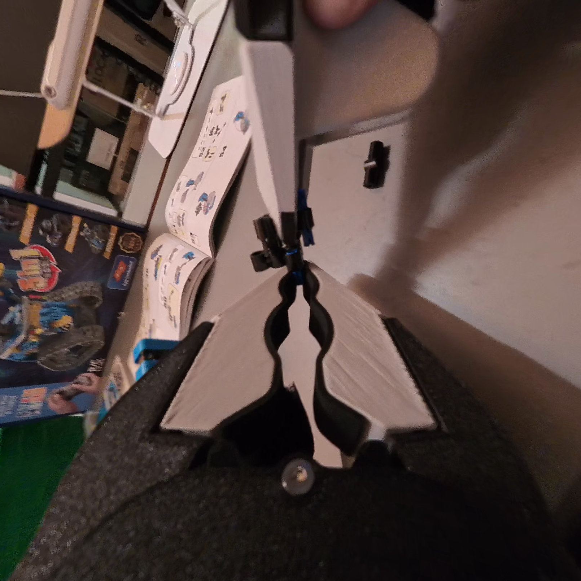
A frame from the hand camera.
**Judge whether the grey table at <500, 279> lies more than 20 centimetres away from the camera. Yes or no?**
No.

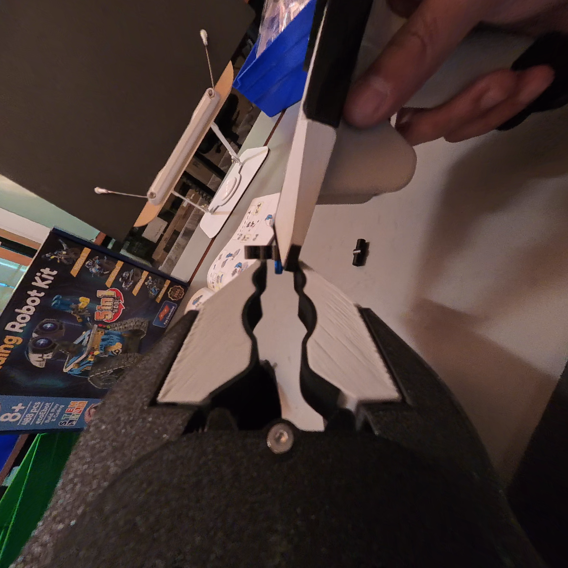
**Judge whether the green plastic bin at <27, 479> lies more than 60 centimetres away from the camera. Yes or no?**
No.

